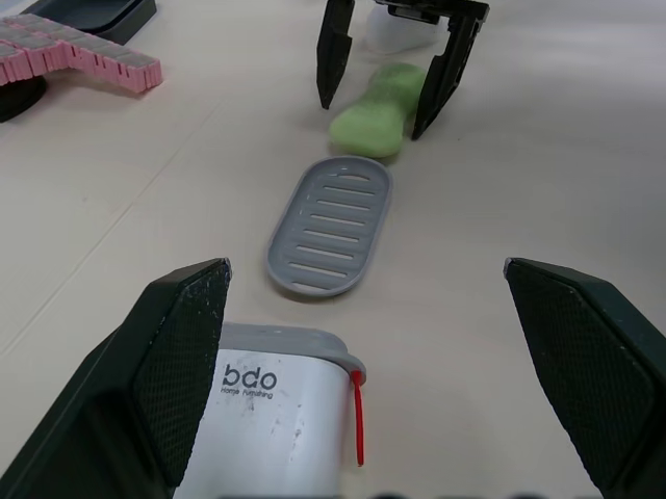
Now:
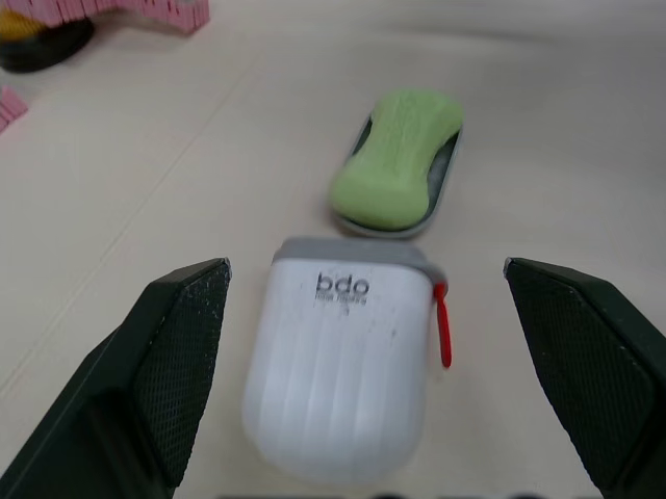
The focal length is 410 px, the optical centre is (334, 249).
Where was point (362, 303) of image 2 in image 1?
[268, 398]
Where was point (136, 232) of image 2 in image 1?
[61, 304]
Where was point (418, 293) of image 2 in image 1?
[330, 386]
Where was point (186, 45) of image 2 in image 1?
[137, 105]
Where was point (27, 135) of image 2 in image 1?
out of view
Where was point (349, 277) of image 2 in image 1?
[257, 369]
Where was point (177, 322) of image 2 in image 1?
on the gripper
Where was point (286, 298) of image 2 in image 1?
hidden
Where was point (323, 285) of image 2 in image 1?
[229, 378]
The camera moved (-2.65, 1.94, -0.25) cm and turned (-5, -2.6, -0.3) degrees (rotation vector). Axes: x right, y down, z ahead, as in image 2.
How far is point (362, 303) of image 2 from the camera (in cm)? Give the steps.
In image 1: (268, 398)
Lens distortion: small
Without the rotation = (268, 398) rotated by (5, 2.6, 0.3) degrees = (288, 358)
Disparity in x = 288 - 362 = -74 px
Pixels from centre = 288 - 334 = -46 px
Depth = (focal length · move right - pixels from centre · move ahead) / disparity = (410 · (-2.65) - (-46) · (-0.25)) / (-74) = (-1086.5 - 11.5) / (-74) = -1098 / (-74) = 14.8 cm
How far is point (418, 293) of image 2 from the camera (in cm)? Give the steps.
In image 1: (330, 386)
Lens distortion: small
Without the rotation = (330, 386) rotated by (5, 2.6, 0.3) degrees = (348, 347)
Disparity in x = 348 - 418 = -70 px
Pixels from centre = 348 - 334 = 14 px
Depth = (focal length · move right - pixels from centre · move ahead) / disparity = (410 · (-2.65) - 14 · (-0.25)) / (-70) = (-1086.5 - (-3.5)) / (-70) = -1083 / (-70) = 15.5 cm
